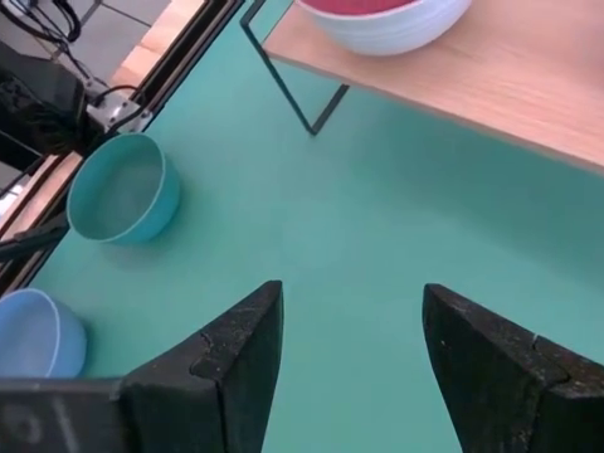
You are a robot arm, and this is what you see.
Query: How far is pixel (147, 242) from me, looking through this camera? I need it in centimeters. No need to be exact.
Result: 57 cm.
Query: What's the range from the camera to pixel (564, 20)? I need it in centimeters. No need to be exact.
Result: 29 cm.
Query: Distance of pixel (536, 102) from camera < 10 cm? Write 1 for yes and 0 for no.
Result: 0
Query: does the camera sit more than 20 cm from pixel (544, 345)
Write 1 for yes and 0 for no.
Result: 0
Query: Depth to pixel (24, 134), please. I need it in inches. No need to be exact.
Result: 21 in.
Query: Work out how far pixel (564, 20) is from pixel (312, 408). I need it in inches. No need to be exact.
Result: 15 in.
